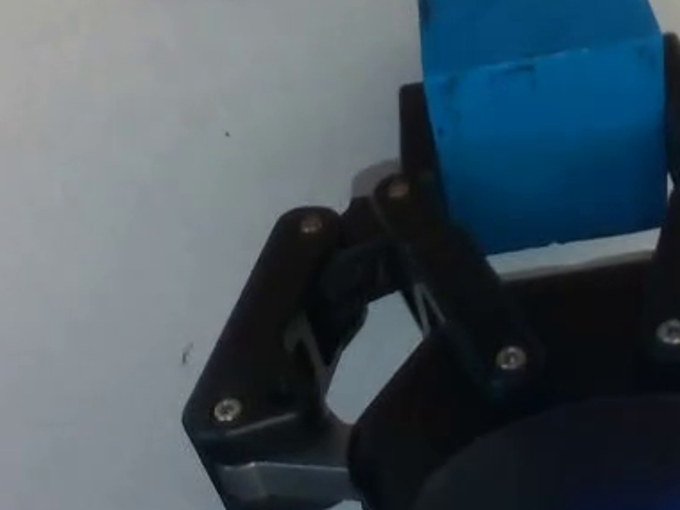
**Looking at this photo, what's the depth of the surface at 190,335?**
Approximately 0.470m

**I need to know which is nearer the camera, the surface at 136,195 or the surface at 104,507.**
The surface at 136,195

**Estimate the camera's range to the surface at 416,77.**
Approximately 0.379m

**The surface at 219,42 is how far from the camera?**
Approximately 0.382m

**Where along the depth axis is the surface at 93,63, counting from the camera?**
Approximately 0.394m

**How far off is the surface at 79,444 from whoever took this picture?**
Approximately 0.523m

**How far would I have to move to get from the surface at 93,63 to the surface at 416,77 in a straight line?**
Approximately 0.115m

